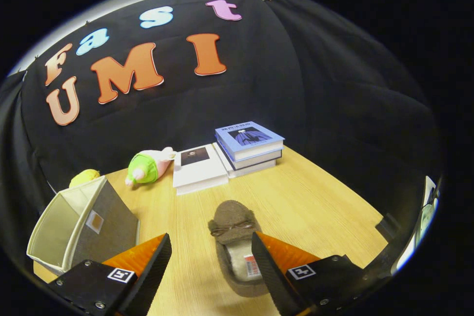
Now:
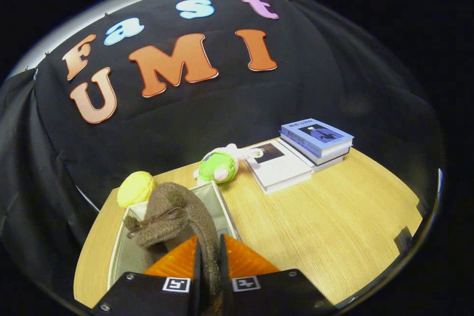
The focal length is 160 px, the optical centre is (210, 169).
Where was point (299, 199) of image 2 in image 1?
[204, 202]
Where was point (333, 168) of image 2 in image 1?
[260, 173]
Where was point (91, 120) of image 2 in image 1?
[60, 122]
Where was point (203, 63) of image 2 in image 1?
[150, 71]
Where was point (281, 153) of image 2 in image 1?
[207, 157]
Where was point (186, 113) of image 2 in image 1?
[134, 118]
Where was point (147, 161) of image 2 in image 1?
[104, 160]
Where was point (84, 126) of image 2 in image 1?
[55, 126]
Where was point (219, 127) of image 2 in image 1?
[163, 130]
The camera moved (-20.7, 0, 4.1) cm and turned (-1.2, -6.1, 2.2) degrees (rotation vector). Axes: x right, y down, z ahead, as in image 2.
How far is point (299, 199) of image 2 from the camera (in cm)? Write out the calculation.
In image 1: (204, 202)
Lens distortion: too large to triangulate
Depth by eye: about 37.6 cm
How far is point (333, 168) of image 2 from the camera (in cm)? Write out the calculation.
In image 1: (260, 173)
Lens distortion: too large to triangulate
Depth by eye: about 42.1 cm
